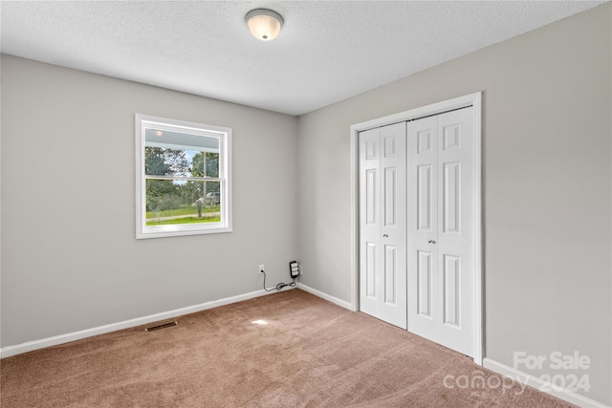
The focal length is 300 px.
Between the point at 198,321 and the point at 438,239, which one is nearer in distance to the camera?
the point at 438,239

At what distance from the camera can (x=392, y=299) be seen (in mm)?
3141

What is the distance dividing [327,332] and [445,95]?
2.50m

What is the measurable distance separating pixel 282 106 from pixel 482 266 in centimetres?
292

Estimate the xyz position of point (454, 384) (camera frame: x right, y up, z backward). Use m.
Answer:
(1.07, -1.31, -2.15)

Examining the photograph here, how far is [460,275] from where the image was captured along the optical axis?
257 cm

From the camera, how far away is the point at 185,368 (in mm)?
2348

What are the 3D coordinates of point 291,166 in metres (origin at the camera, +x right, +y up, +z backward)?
(-0.22, 0.55, -4.36)

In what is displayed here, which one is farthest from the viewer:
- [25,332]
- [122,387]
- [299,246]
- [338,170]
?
[299,246]

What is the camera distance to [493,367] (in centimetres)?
231

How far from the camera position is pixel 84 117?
283 cm

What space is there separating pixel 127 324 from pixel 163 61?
2.60 m

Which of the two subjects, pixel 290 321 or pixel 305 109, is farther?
pixel 305 109

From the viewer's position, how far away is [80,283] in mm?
2824

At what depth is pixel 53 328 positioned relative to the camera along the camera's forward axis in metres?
2.70

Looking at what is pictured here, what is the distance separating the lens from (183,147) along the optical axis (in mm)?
3541

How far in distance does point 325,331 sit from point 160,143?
2.74 metres

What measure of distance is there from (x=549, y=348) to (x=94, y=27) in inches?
154

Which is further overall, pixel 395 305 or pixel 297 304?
pixel 297 304

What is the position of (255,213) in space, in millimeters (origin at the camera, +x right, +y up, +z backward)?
(-680, -130, -4027)

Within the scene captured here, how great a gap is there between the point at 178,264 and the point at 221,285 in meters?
0.61

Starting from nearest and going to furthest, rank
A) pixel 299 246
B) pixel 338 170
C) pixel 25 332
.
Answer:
pixel 25 332, pixel 338 170, pixel 299 246

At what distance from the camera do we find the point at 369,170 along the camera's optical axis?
11.0 feet
